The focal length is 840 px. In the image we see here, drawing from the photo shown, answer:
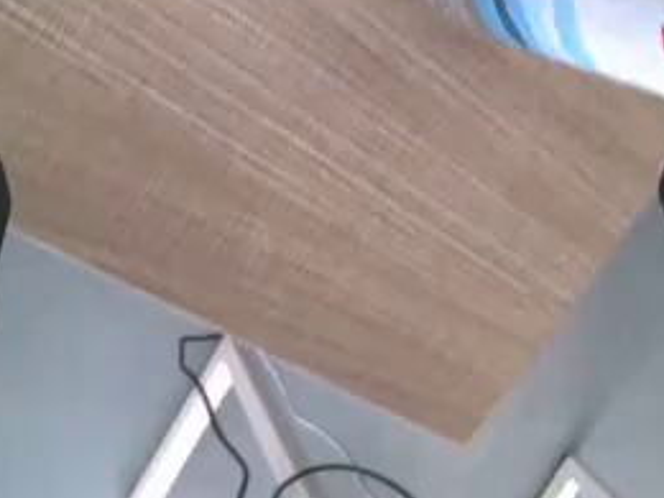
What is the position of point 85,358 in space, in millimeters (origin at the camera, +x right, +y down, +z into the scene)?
(-329, 146, 1090)

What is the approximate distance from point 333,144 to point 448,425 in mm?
146

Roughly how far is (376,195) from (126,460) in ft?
3.147

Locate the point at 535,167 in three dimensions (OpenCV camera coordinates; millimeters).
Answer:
(80, -33, 338)

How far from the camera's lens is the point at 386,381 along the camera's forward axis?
1.168 feet

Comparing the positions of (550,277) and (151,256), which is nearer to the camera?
(151,256)

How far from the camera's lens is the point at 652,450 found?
160.4 centimetres

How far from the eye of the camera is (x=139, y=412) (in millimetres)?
1150

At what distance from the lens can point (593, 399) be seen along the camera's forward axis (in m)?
1.497

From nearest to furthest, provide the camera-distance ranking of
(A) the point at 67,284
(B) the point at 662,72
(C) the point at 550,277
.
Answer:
(B) the point at 662,72 → (C) the point at 550,277 → (A) the point at 67,284

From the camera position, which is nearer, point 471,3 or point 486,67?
point 471,3

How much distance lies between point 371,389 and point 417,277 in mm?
53

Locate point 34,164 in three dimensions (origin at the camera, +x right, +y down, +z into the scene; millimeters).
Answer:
(-99, -28, 268)

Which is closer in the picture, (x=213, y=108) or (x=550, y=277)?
(x=213, y=108)

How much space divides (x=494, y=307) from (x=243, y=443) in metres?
0.936

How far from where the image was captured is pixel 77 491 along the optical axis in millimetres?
1159

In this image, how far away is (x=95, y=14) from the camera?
25.7 centimetres

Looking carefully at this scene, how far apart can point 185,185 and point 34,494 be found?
0.988 m

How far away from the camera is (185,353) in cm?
114.3

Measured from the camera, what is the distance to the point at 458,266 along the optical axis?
34.5cm

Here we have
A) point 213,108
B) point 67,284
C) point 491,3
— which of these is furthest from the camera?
point 67,284

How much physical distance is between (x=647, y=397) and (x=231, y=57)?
143.8cm

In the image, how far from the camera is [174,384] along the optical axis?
1154 mm
